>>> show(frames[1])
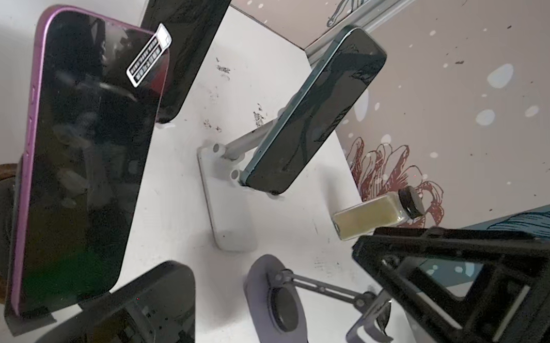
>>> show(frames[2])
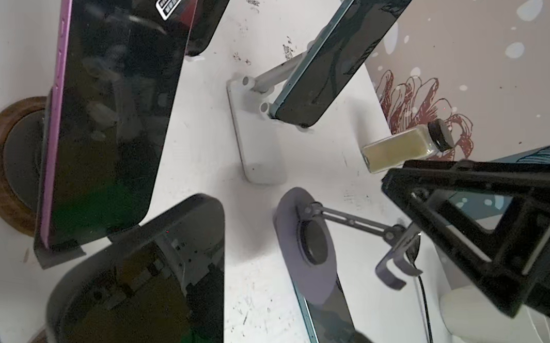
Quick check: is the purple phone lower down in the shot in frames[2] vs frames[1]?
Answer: no
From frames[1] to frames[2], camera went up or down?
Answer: down
